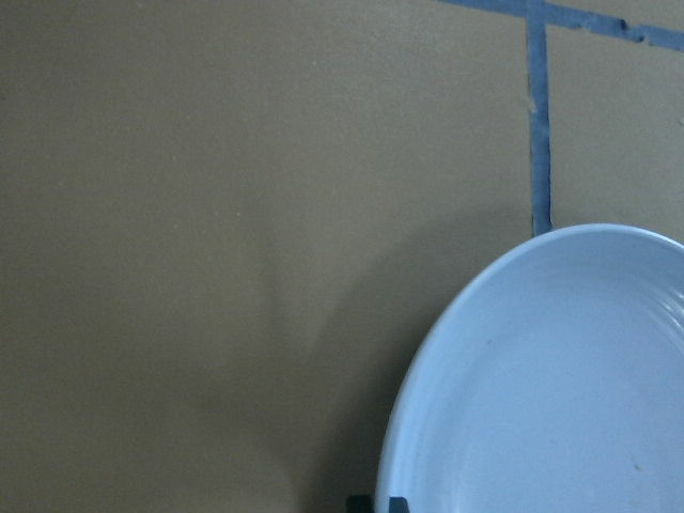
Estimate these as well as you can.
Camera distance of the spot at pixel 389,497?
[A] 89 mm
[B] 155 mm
[B]
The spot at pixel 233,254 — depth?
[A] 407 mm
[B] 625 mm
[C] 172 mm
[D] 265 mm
[C]
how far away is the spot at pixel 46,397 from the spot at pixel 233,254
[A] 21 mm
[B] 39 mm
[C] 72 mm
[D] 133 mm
[C]
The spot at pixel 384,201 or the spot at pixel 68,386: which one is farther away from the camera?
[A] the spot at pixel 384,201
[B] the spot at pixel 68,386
[A]
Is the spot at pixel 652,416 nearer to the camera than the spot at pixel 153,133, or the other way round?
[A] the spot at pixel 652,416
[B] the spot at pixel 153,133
[B]
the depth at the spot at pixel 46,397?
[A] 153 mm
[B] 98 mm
[A]
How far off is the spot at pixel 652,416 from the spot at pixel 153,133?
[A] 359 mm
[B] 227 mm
[B]
